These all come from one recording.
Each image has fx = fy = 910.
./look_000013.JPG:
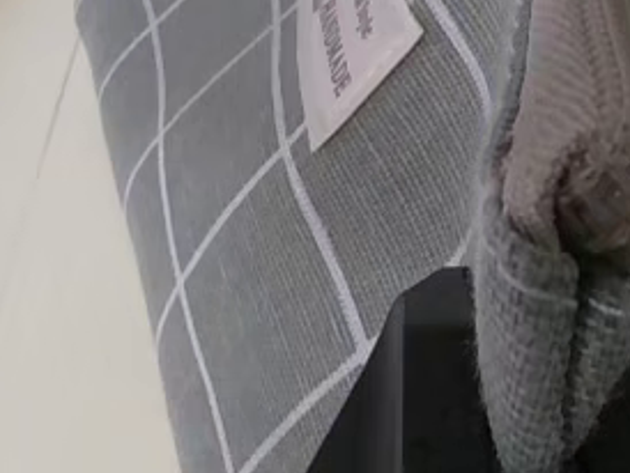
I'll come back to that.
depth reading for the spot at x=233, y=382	148 mm
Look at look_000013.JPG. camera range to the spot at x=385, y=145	133 mm
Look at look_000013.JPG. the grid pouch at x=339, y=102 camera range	145 mm
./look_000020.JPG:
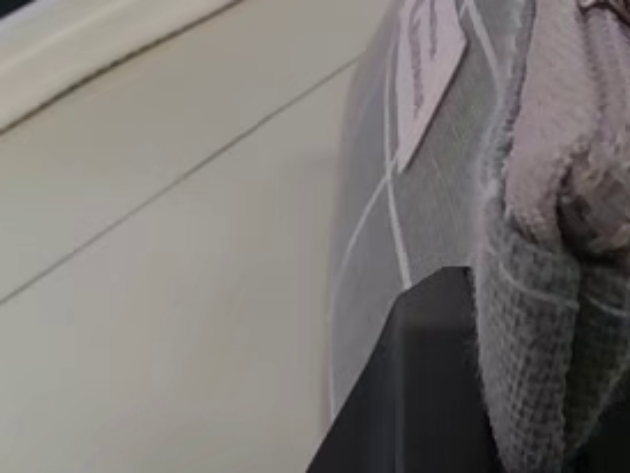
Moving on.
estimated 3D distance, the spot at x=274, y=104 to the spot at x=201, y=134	27 mm
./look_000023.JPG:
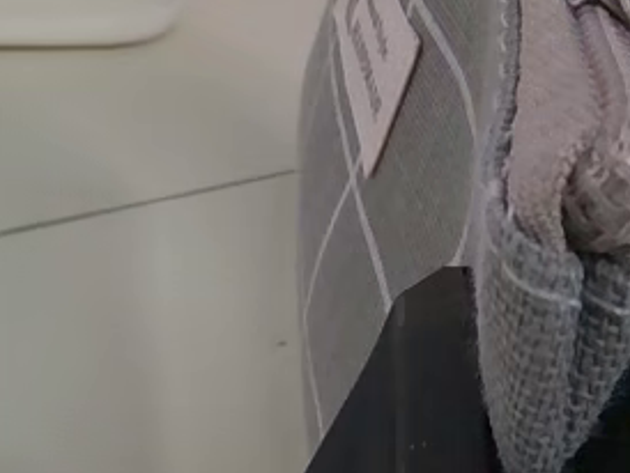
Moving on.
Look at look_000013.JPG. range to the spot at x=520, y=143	63 mm
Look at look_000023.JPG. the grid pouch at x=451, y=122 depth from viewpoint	126 mm
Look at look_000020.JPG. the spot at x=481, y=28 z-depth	130 mm
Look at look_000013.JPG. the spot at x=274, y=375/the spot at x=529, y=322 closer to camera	the spot at x=529, y=322
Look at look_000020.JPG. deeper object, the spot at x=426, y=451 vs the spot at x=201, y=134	the spot at x=201, y=134
